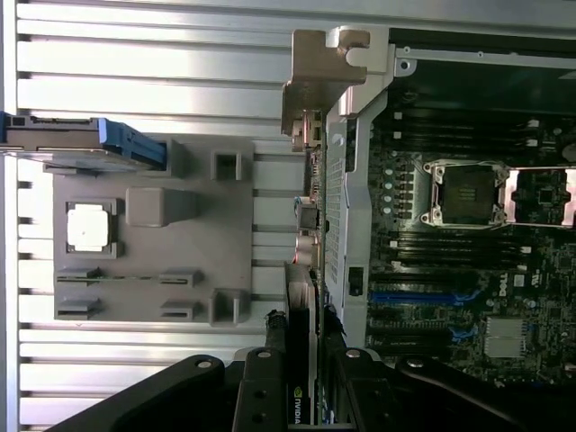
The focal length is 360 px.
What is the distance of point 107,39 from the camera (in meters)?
0.39

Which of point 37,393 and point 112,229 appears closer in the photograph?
point 112,229

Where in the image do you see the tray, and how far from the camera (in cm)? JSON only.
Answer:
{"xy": [144, 171], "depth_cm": 35.4}

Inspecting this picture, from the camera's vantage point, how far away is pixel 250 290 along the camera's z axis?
1.310 ft

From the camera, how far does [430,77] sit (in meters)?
0.28

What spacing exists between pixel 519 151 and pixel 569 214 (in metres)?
0.08

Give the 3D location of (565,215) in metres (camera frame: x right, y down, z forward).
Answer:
(0.277, -0.005, 0.348)

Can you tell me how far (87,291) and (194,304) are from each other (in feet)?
0.40

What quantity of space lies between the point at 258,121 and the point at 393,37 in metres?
0.19

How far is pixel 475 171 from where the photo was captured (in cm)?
38.5

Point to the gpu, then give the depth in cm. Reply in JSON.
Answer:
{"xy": [301, 307], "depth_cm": 14.1}

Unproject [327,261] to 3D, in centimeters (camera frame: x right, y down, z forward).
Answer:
(3.5, 3.6, 31.2)

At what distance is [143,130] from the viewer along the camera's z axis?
0.39 metres

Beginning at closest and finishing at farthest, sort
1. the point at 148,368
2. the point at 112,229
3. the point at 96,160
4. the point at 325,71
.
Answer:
the point at 325,71 → the point at 96,160 → the point at 112,229 → the point at 148,368

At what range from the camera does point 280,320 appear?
142 mm

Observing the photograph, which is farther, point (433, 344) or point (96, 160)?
point (433, 344)

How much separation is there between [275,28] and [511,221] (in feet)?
1.09

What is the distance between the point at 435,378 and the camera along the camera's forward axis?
0.308 feet

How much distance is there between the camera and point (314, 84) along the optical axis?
122 mm
